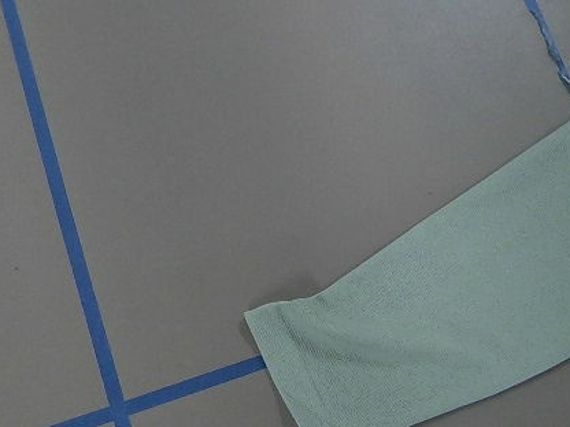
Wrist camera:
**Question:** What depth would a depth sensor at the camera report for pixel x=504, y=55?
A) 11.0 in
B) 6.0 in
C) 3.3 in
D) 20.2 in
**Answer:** D)

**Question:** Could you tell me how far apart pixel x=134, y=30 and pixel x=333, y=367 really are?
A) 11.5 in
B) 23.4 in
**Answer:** A)

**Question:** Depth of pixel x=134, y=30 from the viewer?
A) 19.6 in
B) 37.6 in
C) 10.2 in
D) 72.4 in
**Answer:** A)

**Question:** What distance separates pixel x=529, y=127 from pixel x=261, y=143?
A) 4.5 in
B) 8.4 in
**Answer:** B)

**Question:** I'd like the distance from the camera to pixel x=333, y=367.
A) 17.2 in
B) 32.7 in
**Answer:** A)

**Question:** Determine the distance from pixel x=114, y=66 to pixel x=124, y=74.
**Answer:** 0.4 in

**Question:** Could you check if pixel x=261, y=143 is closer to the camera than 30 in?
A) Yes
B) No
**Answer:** A)

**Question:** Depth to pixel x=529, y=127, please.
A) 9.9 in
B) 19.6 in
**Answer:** B)

